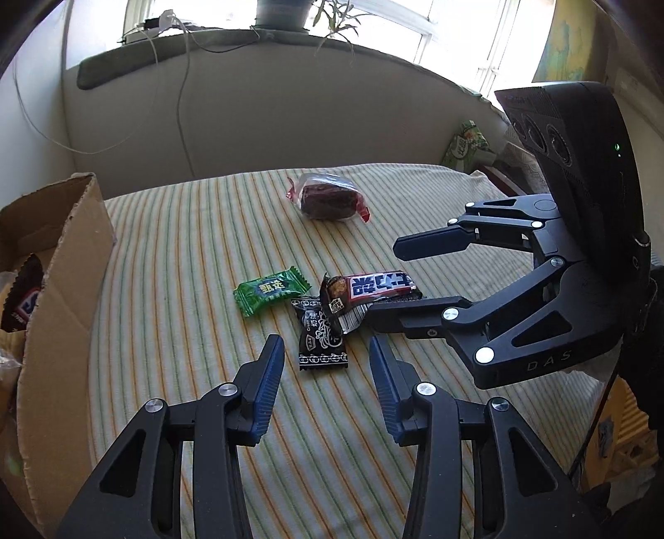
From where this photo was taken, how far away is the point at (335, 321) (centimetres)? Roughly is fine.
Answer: 15
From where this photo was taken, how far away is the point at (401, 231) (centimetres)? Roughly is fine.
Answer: 24
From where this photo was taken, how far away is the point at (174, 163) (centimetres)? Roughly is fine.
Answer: 47
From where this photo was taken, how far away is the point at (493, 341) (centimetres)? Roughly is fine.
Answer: 8
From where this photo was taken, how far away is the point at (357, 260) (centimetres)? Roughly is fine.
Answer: 20
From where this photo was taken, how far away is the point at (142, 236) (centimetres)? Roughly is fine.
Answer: 17
